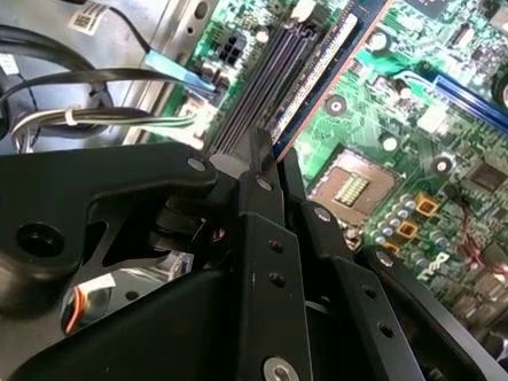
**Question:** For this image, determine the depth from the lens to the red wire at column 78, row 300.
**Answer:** roughly 10.3 inches

